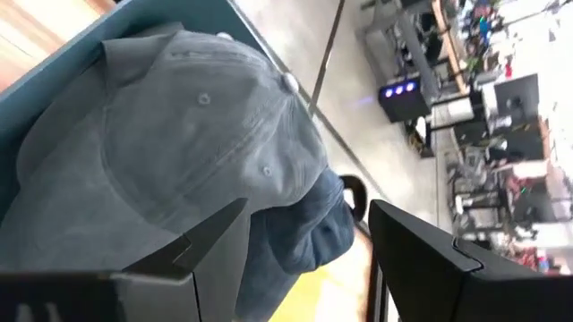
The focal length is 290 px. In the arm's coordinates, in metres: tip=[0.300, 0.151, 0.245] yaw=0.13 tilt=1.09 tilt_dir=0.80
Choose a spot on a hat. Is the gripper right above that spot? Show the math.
Hat: at (195, 138)
Where the gripper would land: (112, 221)
Error right in the picture ≈ 0.014 m
Error up in the picture ≈ 0.052 m
Picture right, in the arm's axes = (cos(yaw), sin(yaw)) = (cos(0.13), sin(0.13)) = (0.992, 0.130)
Picture up, in the arm's axes = (-sin(yaw), cos(yaw)) = (-0.130, 0.992)
Move = error right × picture right + error up × picture up = 0.014 × (0.992, 0.130) + 0.052 × (-0.130, 0.992) = (0.007, 0.053) m
New position = tip + move = (0.300, 0.151) + (0.007, 0.053) = (0.307, 0.204) m
Distance to move = √(0.007² + 0.053²) = 0.053 m
Lined up (within 0.02 m)? 0.053 ≥ 0.02, so no
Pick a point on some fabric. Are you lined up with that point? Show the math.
Fabric: at (301, 236)
Where the gripper would land: (112, 221)
Error right in the picture ≈ 0.192 m
Error up in the picture ≈ -0.011 m
Picture right, in the arm's axes = (cos(yaw), sin(yaw)) = (cos(0.13), sin(0.13)) = (0.992, 0.130)
Picture up, in the arm's axes = (-sin(yaw), cos(yaw)) = (-0.130, 0.992)
Move = error right × picture right + error up × picture up = 0.192 × (0.992, 0.130) + (-0.011) × (-0.130, 0.992) = (0.192, 0.014) m
New position = tip + move = (0.300, 0.151) + (0.192, 0.014) = (0.492, 0.165) m
Distance to move = √(0.192² + 0.014²) = 0.193 m
Lined up (within 0.02 m)? 0.193 ≥ 0.02, so no
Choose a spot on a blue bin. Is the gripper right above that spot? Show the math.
Blue bin: at (208, 16)
Where the gripper would land: (112, 221)
Error right in the picture ≈ 0.064 m
Error up in the picture ≈ 0.207 m
Picture right, in the arm's axes = (cos(yaw), sin(yaw)) = (cos(0.13), sin(0.13)) = (0.992, 0.130)
Picture up, in the arm's axes = (-sin(yaw), cos(yaw)) = (-0.130, 0.992)
Move = error right × picture right + error up × picture up = 0.064 × (0.992, 0.130) + 0.207 × (-0.130, 0.992) = (0.037, 0.214) m
New position = tip + move = (0.300, 0.151) + (0.037, 0.214) = (0.337, 0.365) m
Distance to move = √(0.037² + 0.214²) = 0.217 m
Lined up (within 0.02 m)? 0.217 ≥ 0.02, so no
